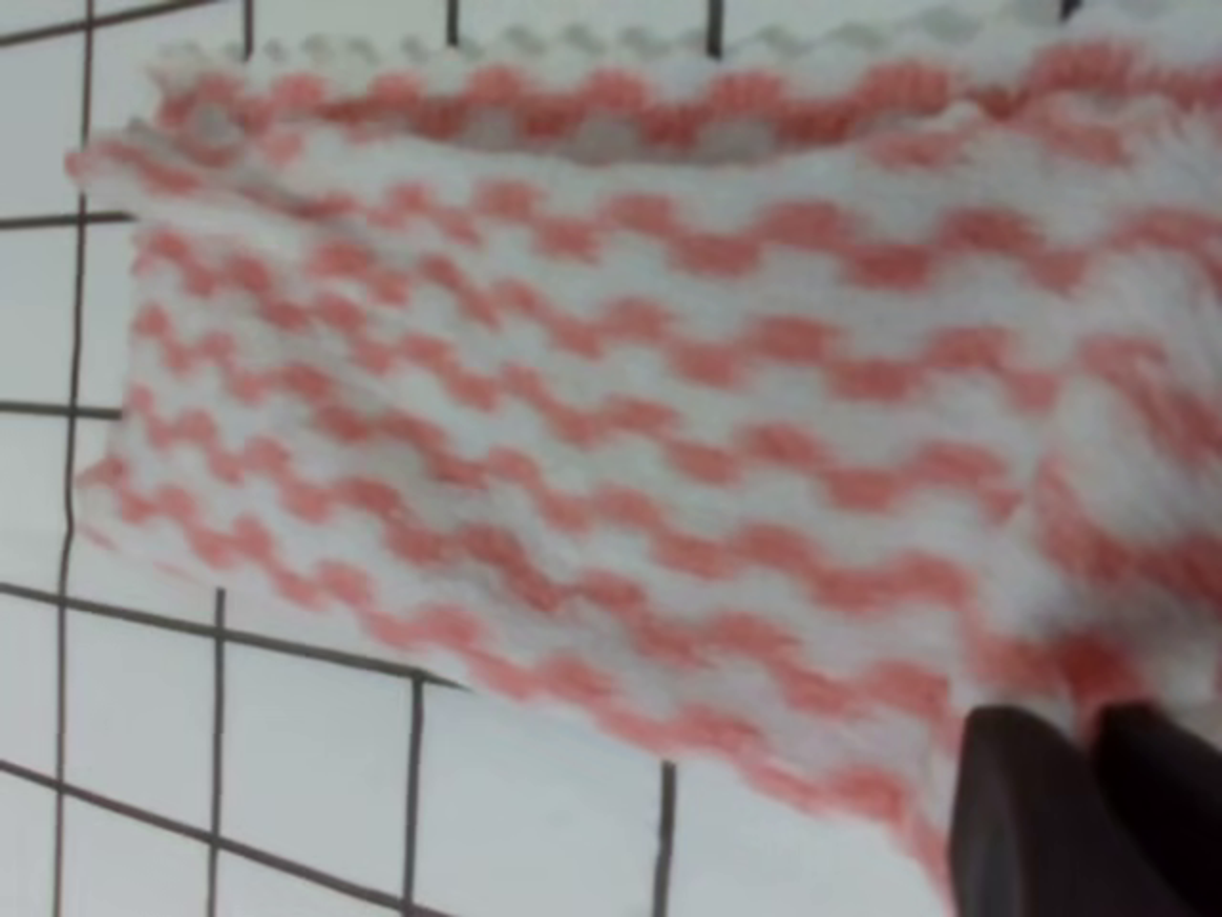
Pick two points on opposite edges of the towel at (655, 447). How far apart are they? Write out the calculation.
True span ≈ 10.6 cm
Edges: (643, 37), (664, 753)
Apparent span = √((664 - 643)² + (753 - 37)²) = 716 px
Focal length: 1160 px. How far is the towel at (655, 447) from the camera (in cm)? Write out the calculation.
Distance = focal length · true span / apparent span = 1160 · 10.6 / 716 = 17.2 cm
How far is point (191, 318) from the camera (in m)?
0.22
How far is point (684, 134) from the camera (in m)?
0.17
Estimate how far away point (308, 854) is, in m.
0.21
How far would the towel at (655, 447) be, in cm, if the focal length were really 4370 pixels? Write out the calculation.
Distance = focal length · true span / apparent span = 4370 · 10.6 / 716 = 64.7 cm
